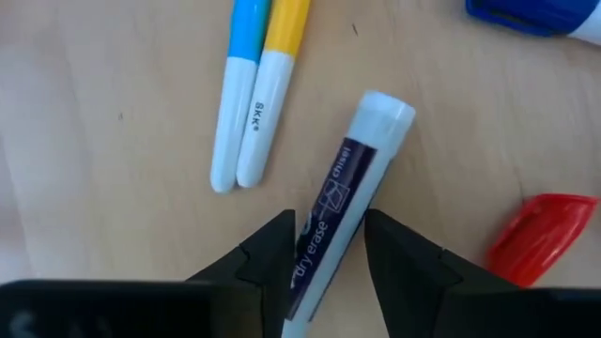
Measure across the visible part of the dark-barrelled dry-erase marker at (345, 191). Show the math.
Real size ≈ 7.7 cm
Opposite edges: (288, 307), (393, 98)
Size in pixels = √((393 − 288)² + (307 − 98)²) = 234 px
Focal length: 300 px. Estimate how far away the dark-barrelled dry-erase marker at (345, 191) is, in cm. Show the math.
Distance = focal length × real size ÷ size in pixels = 300 × 7.7 ÷ 234 = 9.9 cm
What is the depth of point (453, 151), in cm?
10.5
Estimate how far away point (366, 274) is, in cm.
11.2
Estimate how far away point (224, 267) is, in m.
0.065
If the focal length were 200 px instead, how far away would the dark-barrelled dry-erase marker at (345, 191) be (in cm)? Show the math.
Distance = focal length × real size ÷ size in pixels = 200 × 7.7 ÷ 234 = 6.6 cm
